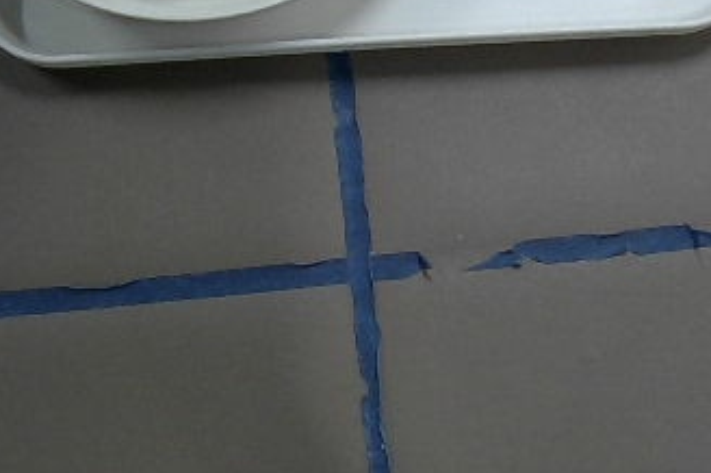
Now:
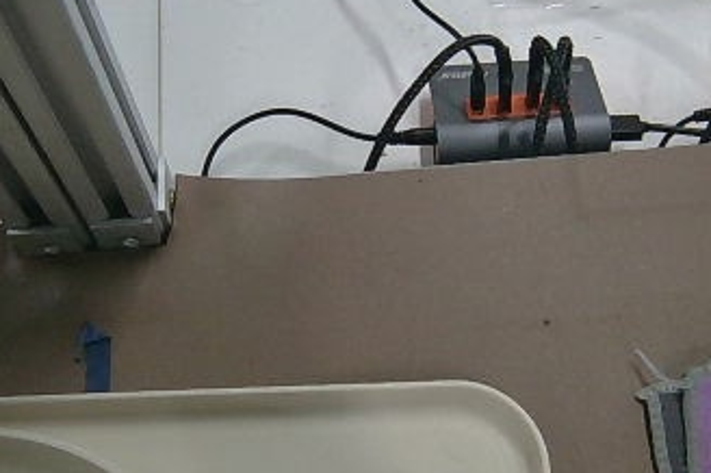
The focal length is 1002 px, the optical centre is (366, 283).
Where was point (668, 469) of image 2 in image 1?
out of view
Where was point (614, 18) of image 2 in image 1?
out of view
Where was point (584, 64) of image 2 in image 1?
out of view
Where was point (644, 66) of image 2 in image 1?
out of view
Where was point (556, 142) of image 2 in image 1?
out of view
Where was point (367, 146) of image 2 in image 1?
out of view
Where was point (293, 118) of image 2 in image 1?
out of view
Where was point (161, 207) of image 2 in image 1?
out of view
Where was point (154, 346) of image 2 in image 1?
out of view
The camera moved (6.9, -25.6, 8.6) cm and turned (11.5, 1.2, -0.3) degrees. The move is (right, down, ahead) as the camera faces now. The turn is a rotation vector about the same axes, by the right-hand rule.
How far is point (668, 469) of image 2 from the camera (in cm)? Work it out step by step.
Same point in image 1: out of view, so can't triangulate
Depth ≈ 38.6 cm
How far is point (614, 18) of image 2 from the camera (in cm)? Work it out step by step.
Same point in image 1: out of view, so can't triangulate
Depth ≈ 60.3 cm
